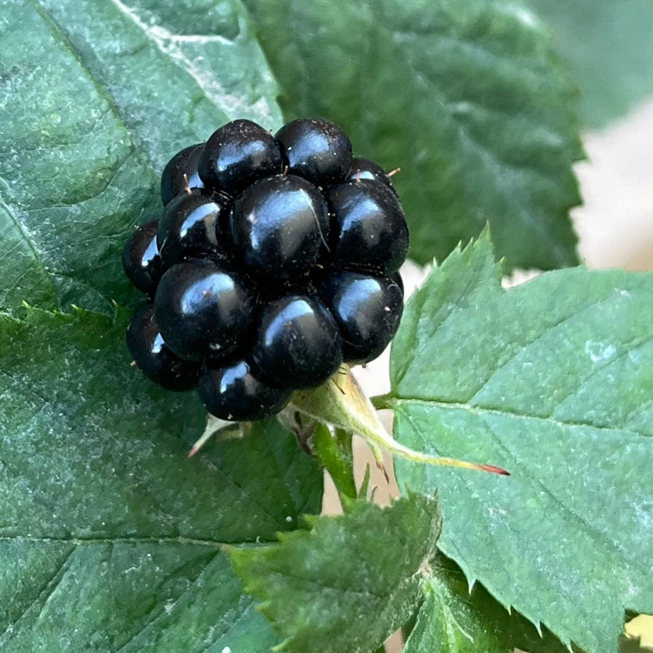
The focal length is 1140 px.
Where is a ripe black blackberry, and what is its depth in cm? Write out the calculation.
Pixel: (266, 268)
Opposite edges: (180, 388), (350, 142)
Apparent size = √((350 − 180)² + (388 − 142)²) = 299 px
Real size ≈ 1.8 cm
Distance = focal length × real size ÷ apparent size = 1140 × 1.8 ÷ 299 = 6.9 cm
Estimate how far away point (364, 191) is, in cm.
7.0
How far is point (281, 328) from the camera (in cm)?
6.7
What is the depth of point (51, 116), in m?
0.08
